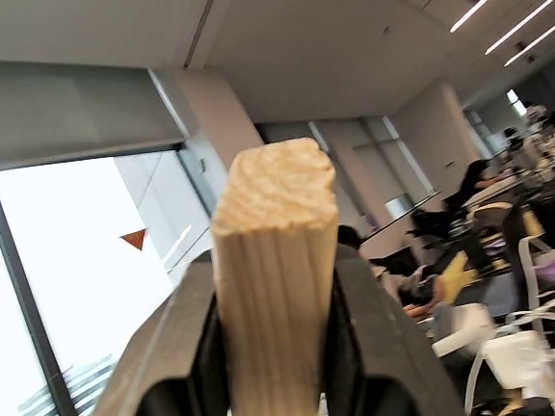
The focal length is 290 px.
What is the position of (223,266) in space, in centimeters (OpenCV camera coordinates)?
(-1.1, 1.2, 6.0)

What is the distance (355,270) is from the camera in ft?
0.237

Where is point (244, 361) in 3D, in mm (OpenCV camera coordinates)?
(-8, 37, 67)

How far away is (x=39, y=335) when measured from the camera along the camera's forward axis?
1.251 m

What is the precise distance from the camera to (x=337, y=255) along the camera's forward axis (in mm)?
77

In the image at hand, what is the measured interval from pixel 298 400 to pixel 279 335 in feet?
0.070

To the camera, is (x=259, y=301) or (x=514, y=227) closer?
(x=259, y=301)

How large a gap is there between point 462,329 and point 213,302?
0.696 meters

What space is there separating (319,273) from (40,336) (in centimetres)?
168.1

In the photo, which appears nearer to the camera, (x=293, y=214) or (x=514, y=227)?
(x=293, y=214)

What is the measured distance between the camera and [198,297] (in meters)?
0.065

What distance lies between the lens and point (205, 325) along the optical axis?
0.197 feet

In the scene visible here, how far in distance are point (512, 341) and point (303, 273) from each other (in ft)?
1.916

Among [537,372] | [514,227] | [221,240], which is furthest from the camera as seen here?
[514,227]

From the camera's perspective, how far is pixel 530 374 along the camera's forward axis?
41.9 centimetres

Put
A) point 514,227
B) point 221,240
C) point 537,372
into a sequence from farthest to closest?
point 514,227
point 537,372
point 221,240

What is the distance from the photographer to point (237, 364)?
0.221 ft

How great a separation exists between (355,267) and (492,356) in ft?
1.918

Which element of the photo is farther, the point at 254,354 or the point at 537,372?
the point at 537,372

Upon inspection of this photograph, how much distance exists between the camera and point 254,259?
2.34 inches

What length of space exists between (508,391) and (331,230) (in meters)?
0.651

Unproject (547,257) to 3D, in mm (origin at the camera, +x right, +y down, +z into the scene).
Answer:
(720, 133, 768)

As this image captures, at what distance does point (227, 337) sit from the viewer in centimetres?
6.5
